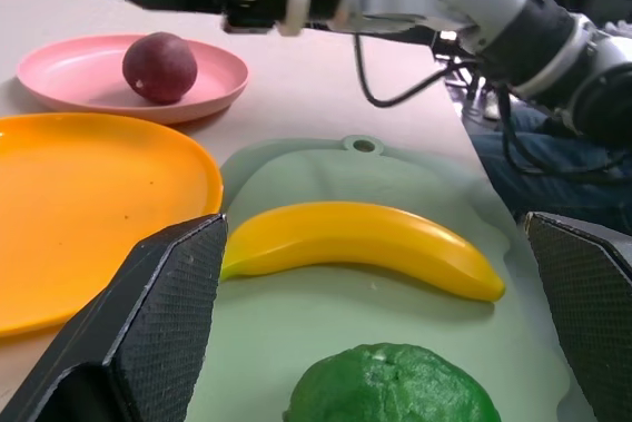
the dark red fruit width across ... 2.3 inches.
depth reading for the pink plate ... 15.7 inches.
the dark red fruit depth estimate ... 14.6 inches.
